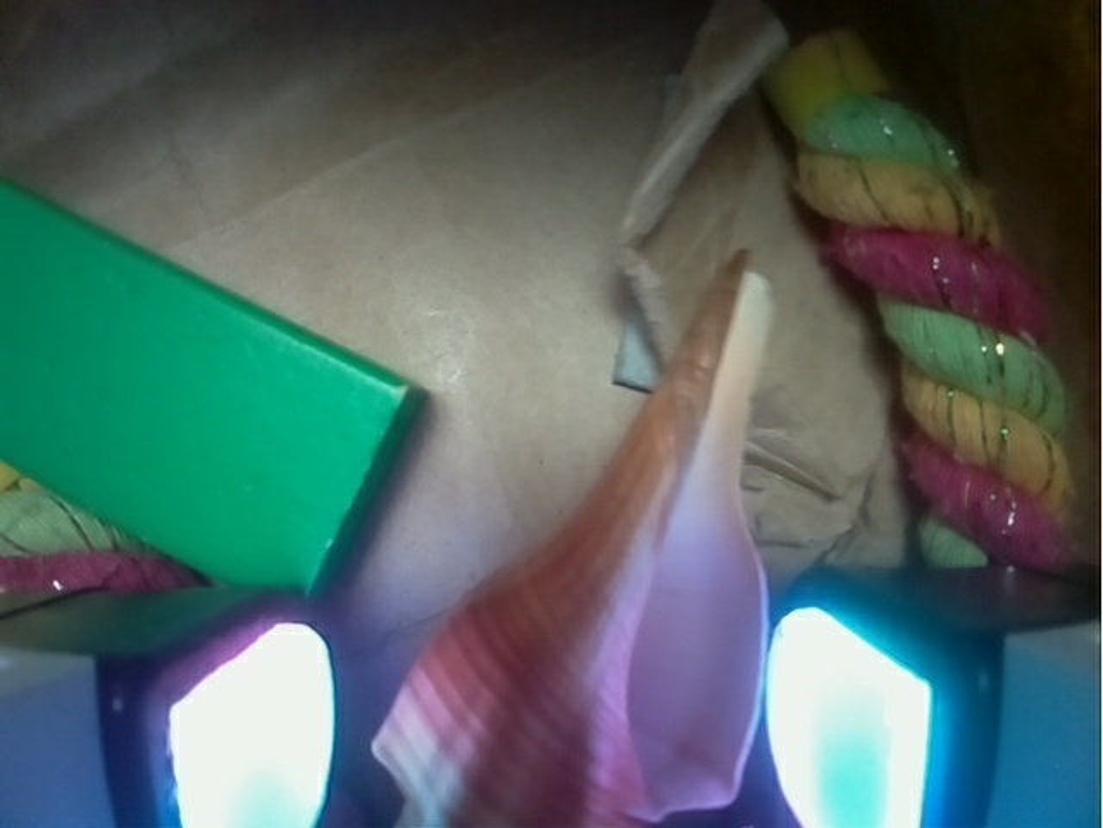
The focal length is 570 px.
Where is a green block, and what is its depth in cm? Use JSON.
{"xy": [209, 426], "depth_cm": 6.9}
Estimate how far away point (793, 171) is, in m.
0.077
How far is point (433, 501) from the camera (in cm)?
7.5
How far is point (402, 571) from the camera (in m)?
0.075
